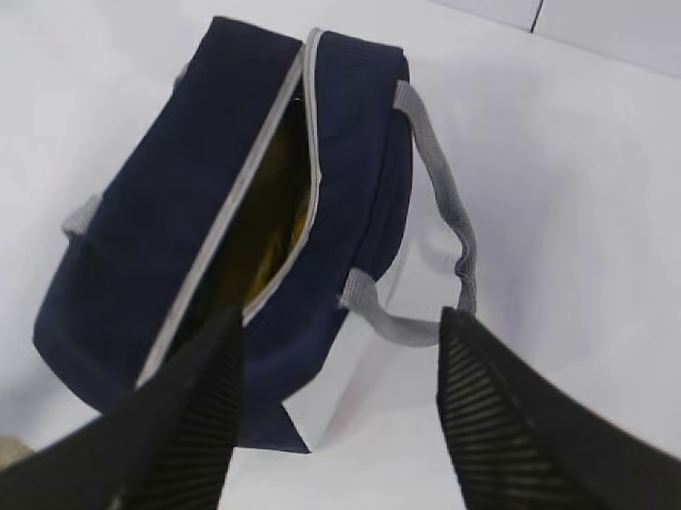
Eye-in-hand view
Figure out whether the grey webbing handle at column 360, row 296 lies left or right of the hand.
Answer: right
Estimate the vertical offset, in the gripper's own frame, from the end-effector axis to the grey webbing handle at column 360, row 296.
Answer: down 47 millimetres
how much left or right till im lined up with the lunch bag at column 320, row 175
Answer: left 6 millimetres
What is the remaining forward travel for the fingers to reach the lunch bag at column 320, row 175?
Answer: 144 millimetres
